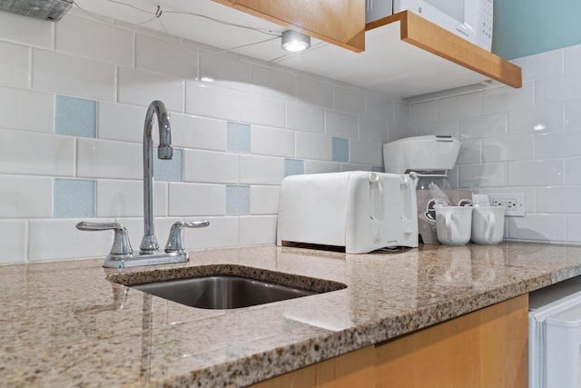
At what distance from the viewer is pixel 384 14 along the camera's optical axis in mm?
1220

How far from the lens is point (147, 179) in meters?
1.07

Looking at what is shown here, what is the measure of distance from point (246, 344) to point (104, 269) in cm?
61

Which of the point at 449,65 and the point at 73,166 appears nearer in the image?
the point at 73,166

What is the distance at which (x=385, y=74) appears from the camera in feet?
5.23

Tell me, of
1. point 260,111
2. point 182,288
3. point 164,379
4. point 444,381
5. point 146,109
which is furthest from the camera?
point 260,111

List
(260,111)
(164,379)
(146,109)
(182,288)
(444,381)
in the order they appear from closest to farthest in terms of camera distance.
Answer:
(164,379), (444,381), (182,288), (146,109), (260,111)

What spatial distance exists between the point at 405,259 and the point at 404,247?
0.26 m

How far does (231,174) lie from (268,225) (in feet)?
0.69

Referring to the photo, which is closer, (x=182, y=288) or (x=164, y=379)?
(x=164, y=379)

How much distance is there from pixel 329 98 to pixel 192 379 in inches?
54.4

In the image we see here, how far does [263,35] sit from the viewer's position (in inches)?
47.4

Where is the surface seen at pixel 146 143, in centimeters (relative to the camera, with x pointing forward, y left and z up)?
(107, 33, 12)

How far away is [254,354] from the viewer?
44 centimetres

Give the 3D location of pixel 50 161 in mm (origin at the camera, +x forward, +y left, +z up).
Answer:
(1033, 535, 73)

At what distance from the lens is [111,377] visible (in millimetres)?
380

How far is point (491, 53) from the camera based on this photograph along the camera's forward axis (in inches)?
63.4

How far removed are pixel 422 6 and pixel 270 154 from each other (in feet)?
2.01

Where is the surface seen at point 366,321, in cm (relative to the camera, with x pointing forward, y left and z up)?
(56, -9, -15)

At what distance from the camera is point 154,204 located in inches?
47.4

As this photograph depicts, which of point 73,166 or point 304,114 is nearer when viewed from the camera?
point 73,166

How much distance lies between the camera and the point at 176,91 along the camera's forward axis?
1.25m

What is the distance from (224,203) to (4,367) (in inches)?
37.8
